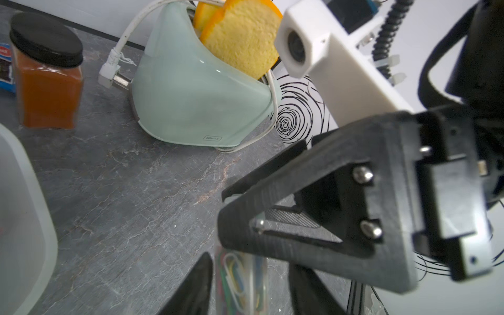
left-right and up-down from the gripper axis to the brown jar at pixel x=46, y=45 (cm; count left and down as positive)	(+17.0, -10.2)
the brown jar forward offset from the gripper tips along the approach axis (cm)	10.9
